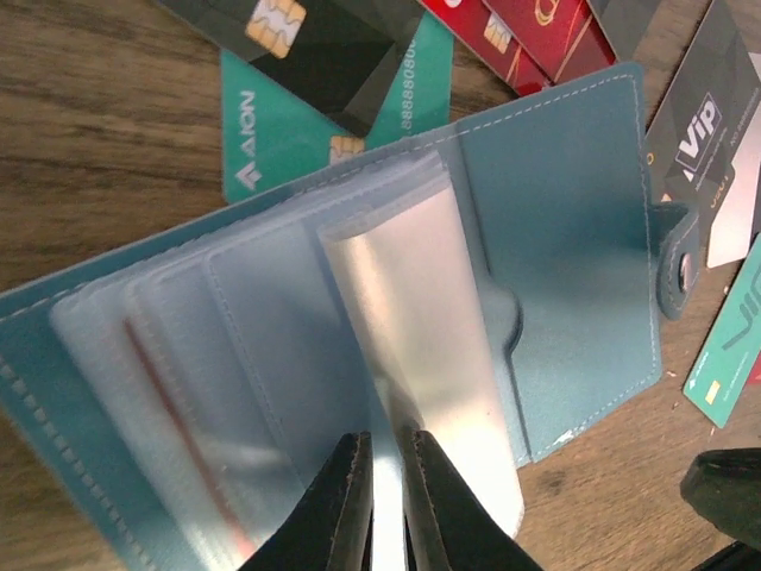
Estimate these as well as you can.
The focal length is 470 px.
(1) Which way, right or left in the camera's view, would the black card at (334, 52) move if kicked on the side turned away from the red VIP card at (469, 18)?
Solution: right
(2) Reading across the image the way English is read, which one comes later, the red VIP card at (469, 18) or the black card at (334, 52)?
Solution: the red VIP card
